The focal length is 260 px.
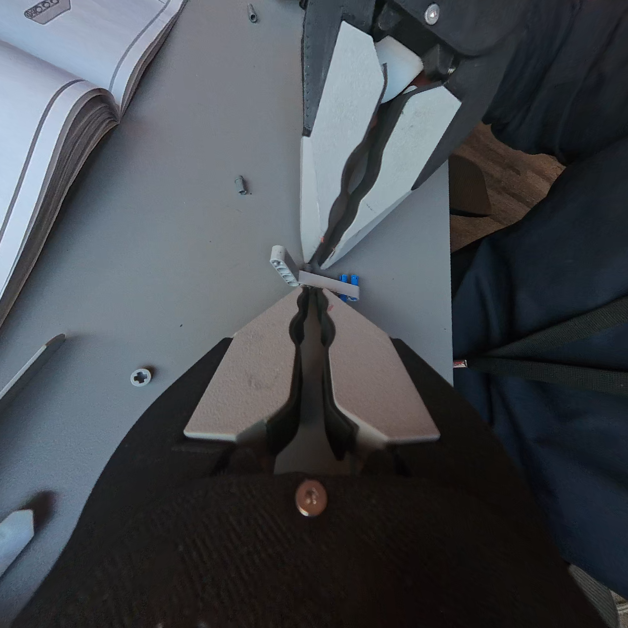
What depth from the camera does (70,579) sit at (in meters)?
0.04

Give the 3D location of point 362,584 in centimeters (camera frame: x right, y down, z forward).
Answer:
(0.7, 4.1, 4.0)

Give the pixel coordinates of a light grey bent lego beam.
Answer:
(326, 282)

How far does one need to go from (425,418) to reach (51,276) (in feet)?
0.50

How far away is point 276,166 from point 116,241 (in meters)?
0.10

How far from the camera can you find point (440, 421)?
68mm

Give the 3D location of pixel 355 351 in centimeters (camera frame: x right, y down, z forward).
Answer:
(1.4, 1.3, 9.0)

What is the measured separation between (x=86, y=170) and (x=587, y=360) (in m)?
0.35

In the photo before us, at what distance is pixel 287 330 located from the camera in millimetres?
99

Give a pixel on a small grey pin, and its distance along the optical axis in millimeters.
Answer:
[240,185], 153 millimeters

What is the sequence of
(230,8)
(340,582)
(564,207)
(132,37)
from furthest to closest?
(564,207)
(230,8)
(132,37)
(340,582)

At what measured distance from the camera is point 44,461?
9.8 cm

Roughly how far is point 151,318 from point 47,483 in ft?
0.23

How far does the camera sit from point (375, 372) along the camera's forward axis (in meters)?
0.08

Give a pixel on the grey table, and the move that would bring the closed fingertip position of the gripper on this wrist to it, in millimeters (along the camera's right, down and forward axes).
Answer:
(169,272), offset (-71, -6, -21)

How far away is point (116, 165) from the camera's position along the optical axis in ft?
0.44

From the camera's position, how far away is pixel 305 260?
0.519 ft

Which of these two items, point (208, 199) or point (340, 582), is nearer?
point (340, 582)

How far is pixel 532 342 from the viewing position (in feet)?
0.75

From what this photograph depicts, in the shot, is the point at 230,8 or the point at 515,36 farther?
the point at 230,8

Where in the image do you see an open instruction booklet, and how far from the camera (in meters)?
(50, 85), 0.104 meters
